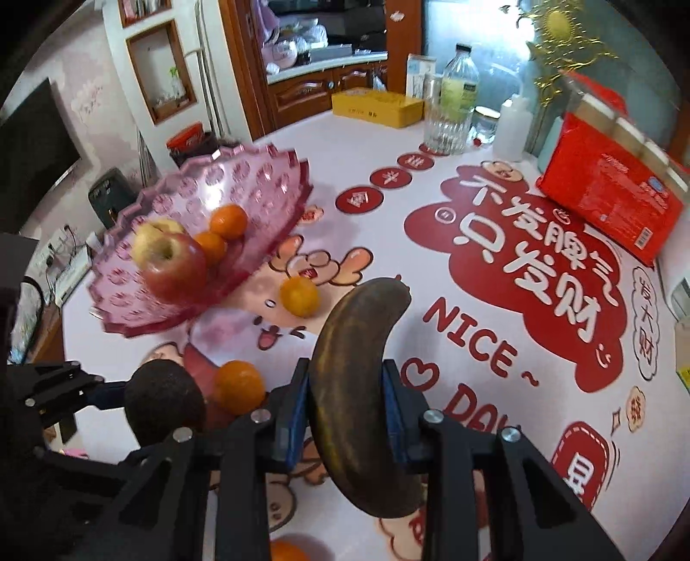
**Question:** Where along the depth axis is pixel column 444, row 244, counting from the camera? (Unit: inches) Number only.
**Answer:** 10.3

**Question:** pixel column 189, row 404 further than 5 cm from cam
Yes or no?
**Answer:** Yes

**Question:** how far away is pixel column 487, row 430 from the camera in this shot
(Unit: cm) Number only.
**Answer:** 16.4

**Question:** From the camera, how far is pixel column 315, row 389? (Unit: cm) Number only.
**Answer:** 9.8

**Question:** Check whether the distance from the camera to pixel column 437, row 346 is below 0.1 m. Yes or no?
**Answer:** No

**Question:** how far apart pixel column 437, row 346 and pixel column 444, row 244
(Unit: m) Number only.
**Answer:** 0.116

